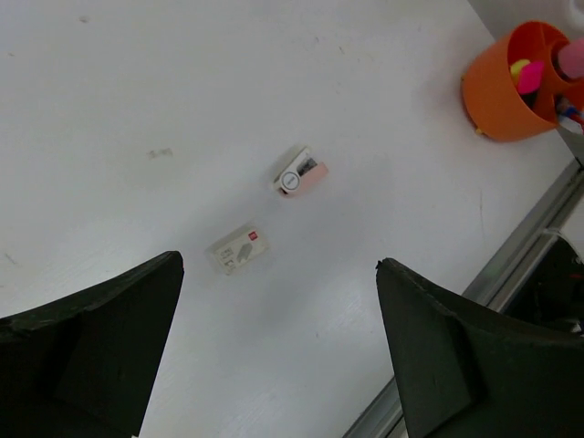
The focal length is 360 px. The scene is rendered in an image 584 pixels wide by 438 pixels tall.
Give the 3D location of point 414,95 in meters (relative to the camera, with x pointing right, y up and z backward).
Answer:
(0.179, 0.185, -0.519)

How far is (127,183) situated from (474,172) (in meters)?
0.477

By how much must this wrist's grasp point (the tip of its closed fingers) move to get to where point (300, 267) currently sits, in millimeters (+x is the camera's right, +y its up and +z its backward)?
(16, -37, -278)

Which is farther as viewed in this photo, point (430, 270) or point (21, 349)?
point (430, 270)

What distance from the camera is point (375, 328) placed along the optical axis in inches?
17.65

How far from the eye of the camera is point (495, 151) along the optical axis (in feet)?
1.815

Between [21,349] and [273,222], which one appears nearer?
[21,349]

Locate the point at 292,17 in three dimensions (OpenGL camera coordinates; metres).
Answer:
(0.001, 0.272, -0.473)

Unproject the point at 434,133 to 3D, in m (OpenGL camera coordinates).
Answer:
(0.208, 0.129, -0.520)

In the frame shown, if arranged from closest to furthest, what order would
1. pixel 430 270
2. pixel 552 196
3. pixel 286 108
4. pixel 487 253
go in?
pixel 286 108
pixel 430 270
pixel 487 253
pixel 552 196

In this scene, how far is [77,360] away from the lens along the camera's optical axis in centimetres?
7.9

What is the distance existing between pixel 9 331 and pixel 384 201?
0.449m

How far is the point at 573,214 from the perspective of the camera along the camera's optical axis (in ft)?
1.891

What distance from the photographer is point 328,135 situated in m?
0.465

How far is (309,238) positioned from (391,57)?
0.977 ft

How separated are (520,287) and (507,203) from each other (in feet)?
0.423

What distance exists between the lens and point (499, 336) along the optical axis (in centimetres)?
6.6

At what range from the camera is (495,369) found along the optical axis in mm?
63

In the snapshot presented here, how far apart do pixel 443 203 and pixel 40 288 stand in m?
0.495

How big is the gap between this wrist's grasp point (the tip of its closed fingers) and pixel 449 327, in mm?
81

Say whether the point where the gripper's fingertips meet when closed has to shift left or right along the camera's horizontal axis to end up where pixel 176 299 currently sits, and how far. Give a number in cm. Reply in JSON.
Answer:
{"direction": "left", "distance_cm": 4.0}

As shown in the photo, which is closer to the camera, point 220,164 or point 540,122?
point 220,164

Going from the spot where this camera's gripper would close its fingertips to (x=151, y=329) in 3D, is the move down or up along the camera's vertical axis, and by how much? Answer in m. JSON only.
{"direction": "down", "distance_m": 0.020}

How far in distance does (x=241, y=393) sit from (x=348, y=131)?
0.343 meters

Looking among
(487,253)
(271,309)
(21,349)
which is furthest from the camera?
(487,253)

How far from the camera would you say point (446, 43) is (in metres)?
0.553

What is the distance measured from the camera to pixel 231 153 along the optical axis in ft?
1.381
